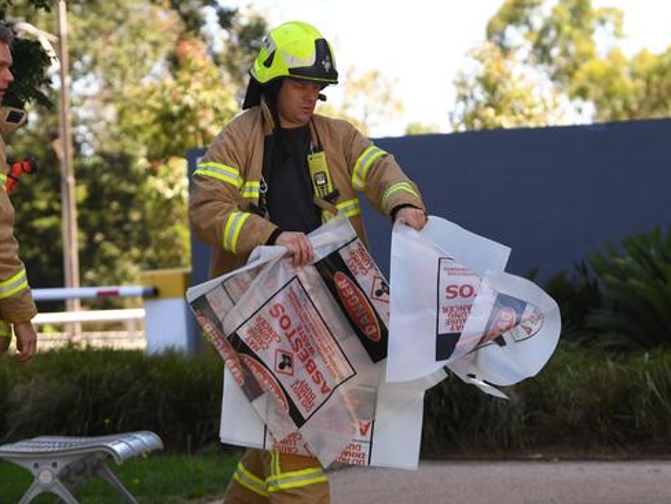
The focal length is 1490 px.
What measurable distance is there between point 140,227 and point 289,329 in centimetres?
3468

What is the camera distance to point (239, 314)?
5.10m

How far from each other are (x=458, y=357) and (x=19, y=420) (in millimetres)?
5052

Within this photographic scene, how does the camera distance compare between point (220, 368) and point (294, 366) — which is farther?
point (220, 368)

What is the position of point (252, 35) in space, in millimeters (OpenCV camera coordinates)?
(-656, -1708, 11753)

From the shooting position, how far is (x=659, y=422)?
887cm

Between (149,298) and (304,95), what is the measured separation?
1100cm

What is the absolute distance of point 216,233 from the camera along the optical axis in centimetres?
513

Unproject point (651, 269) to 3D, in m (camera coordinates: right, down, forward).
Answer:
(2.37, 0.13, 11.25)

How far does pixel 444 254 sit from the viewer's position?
5.24 m

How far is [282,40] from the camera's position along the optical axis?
5.28 meters

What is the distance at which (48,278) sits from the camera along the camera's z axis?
37.9 meters

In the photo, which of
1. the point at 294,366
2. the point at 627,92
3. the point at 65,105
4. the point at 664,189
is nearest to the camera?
the point at 294,366

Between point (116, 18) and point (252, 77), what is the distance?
110ft

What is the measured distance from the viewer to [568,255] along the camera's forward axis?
13.5 metres

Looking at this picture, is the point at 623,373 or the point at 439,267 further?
the point at 623,373

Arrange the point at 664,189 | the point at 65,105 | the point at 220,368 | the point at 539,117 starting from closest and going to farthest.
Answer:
the point at 220,368, the point at 664,189, the point at 65,105, the point at 539,117

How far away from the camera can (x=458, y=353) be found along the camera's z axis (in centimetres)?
513

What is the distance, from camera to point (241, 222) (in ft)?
16.7

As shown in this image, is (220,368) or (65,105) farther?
(65,105)

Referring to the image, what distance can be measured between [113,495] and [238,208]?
3137 millimetres

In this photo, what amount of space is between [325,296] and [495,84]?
37.5 m

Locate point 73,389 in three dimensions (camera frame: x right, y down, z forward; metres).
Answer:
(-1.71, 0.89, 9.70)
